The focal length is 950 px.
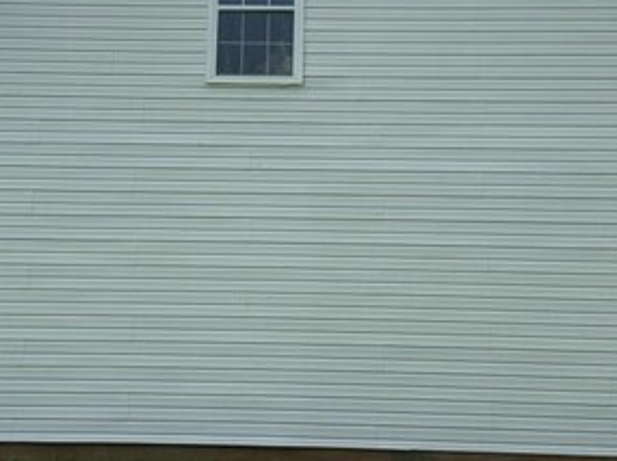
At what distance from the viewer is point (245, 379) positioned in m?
9.17

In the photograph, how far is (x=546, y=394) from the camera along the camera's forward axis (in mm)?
9118

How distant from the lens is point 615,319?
9.14 metres

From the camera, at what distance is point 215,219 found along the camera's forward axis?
30.6 feet

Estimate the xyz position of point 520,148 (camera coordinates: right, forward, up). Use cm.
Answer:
(207, 934, 81)

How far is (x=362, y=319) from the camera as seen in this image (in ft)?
30.2

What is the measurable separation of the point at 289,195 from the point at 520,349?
2650mm

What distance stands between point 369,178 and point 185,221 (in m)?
1.85

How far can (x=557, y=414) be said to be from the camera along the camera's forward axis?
910 cm

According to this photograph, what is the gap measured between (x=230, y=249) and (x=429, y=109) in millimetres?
2400

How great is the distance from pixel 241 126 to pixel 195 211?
951 mm

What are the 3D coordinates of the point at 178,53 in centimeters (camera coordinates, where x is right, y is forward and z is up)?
(-132, 954, 180)

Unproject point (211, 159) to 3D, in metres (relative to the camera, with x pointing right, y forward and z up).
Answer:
(-0.97, 9.40, 0.71)

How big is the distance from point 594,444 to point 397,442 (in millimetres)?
1824

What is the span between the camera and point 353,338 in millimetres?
9194

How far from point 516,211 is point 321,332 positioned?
7.28ft

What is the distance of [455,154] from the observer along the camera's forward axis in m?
9.36

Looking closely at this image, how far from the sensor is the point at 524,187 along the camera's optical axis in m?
9.31
